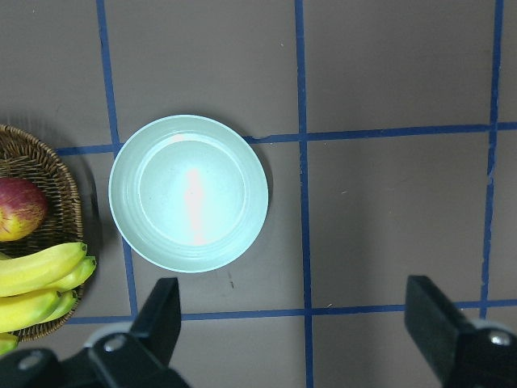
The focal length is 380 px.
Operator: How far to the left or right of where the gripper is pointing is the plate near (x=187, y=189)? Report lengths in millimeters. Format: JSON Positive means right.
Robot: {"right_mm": -118}
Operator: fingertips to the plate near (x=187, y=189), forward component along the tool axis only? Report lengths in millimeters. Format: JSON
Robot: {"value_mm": 324}
